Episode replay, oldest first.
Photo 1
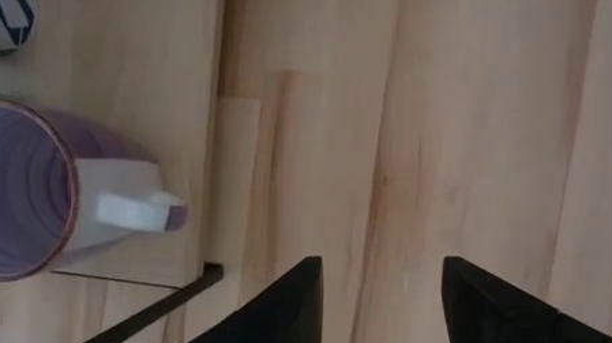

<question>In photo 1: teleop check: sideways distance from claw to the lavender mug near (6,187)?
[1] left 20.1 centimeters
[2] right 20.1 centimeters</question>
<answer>1</answer>
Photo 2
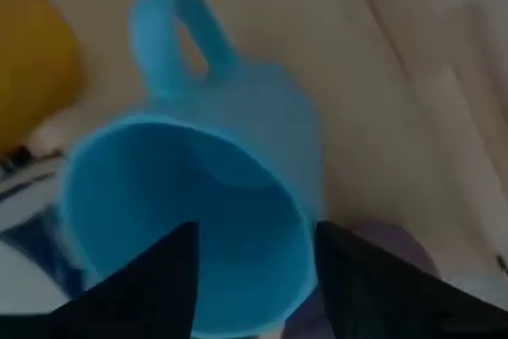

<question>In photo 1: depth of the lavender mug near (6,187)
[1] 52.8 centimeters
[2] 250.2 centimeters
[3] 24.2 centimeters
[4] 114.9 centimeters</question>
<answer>3</answer>
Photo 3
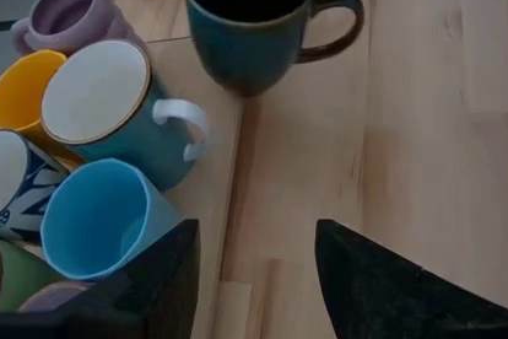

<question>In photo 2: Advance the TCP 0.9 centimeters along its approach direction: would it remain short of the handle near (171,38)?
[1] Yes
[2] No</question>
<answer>1</answer>
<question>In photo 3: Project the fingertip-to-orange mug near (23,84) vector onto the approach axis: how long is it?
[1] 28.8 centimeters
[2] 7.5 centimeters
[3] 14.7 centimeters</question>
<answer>1</answer>
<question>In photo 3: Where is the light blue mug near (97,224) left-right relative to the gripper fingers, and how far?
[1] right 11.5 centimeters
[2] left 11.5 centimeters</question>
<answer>2</answer>
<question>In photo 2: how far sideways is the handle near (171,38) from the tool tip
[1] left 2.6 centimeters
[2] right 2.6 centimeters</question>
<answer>1</answer>
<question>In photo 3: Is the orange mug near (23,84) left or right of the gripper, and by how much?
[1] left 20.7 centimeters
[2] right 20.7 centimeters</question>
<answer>1</answer>
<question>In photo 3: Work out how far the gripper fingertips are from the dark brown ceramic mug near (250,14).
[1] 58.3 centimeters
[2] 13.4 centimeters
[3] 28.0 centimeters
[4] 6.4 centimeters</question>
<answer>3</answer>
